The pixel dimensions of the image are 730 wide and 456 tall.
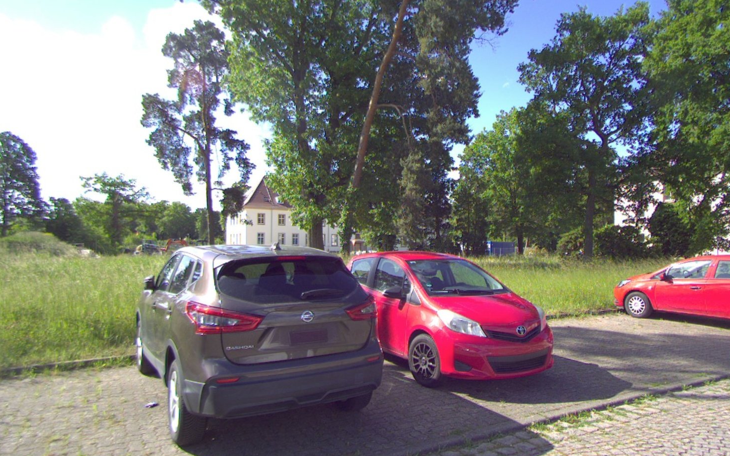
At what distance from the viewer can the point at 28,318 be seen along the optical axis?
7376mm

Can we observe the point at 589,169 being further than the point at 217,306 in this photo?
Yes

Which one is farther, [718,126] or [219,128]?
[219,128]

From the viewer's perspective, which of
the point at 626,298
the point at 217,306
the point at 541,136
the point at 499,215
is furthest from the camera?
the point at 499,215

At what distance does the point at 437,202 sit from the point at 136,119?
3226cm

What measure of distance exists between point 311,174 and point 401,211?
23.1 feet

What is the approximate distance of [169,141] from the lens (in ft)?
153

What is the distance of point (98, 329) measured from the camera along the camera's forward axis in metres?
7.30

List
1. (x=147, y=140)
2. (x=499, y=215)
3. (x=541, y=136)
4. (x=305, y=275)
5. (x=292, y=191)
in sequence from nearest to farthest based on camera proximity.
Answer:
(x=305, y=275) → (x=541, y=136) → (x=292, y=191) → (x=147, y=140) → (x=499, y=215)

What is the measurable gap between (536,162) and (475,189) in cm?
1508

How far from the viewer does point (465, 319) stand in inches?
214

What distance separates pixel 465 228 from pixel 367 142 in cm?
2963

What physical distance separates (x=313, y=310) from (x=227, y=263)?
0.83 metres

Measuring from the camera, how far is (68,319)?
294 inches

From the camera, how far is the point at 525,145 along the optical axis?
31.2m

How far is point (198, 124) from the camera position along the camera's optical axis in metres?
47.8

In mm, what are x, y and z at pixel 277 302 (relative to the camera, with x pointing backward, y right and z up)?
(-3818, -682, -551)

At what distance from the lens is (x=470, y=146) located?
59.5 metres

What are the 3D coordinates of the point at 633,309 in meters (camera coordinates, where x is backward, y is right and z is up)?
(-11.24, 6.29, -1.82)

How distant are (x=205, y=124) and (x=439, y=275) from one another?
41757 millimetres

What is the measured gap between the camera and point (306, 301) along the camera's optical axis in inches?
156

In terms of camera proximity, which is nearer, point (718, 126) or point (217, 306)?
point (217, 306)

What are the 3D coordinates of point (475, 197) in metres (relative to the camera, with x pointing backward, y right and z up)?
(-56.13, 12.71, 3.45)
